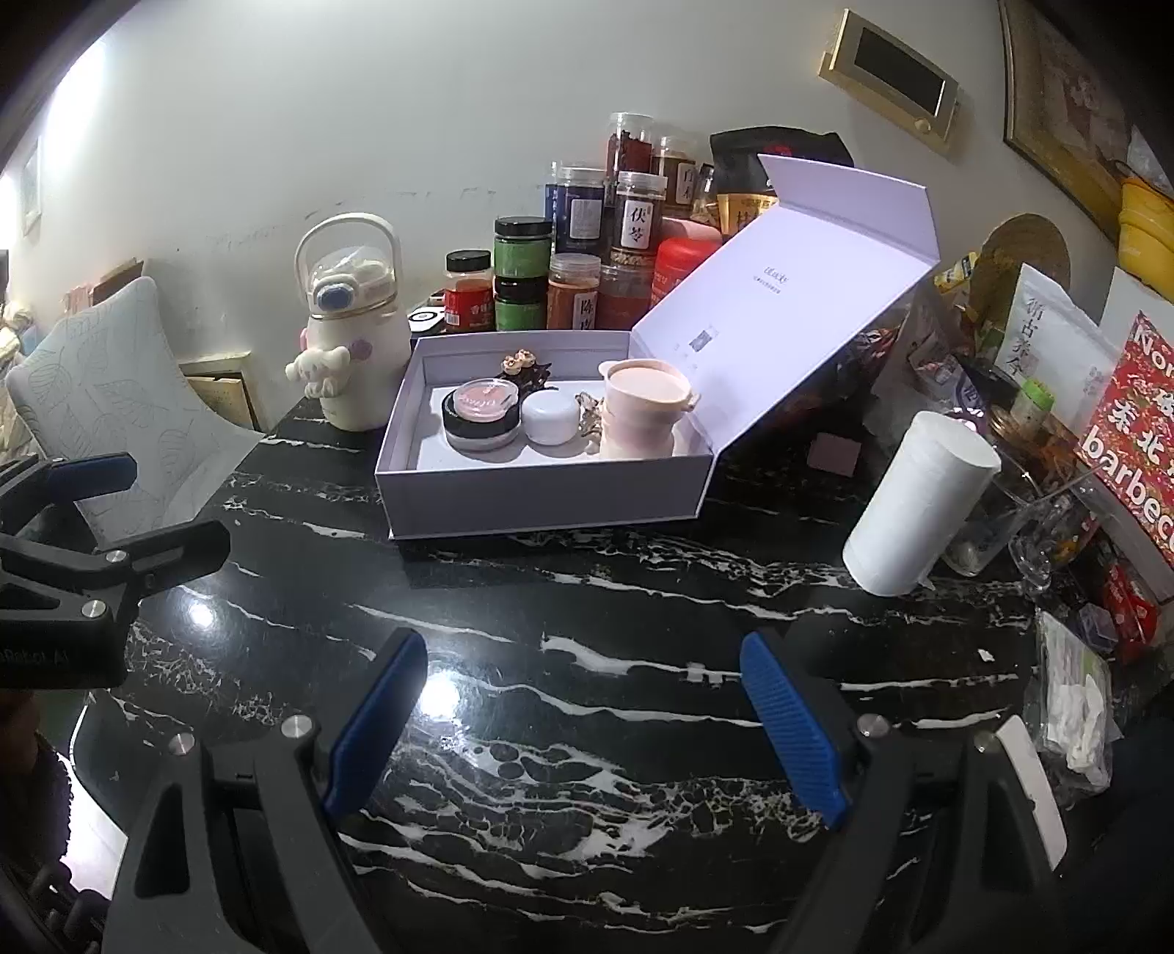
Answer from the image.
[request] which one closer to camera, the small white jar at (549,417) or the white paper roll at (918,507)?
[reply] Between the white paper roll at (918,507) and the small white jar at (549,417), the nearer to the camera turns out to be the white paper roll.
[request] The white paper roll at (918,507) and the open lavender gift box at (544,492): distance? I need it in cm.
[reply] The straight-line distance between the white paper roll at (918,507) and the open lavender gift box at (544,492) is 25.0 centimetres.
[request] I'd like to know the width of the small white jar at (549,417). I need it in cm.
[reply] In reality, the small white jar at (549,417) is 5.1 centimetres wide.
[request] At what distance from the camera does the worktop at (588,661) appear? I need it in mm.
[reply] The depth of the worktop at (588,661) is 243 millimetres.
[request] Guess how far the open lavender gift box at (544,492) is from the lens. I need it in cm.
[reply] From where the picture was taken, the open lavender gift box at (544,492) is about 29.1 centimetres away.
